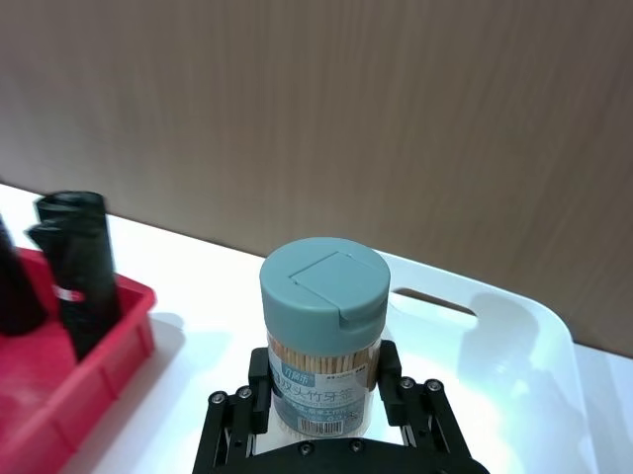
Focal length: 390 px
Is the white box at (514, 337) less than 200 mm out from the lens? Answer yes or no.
no
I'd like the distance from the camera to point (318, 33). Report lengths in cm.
34 cm
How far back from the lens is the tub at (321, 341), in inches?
5 in
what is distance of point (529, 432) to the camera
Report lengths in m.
0.31 m
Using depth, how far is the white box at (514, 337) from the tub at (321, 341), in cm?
27 cm
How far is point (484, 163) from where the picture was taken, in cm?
35 cm
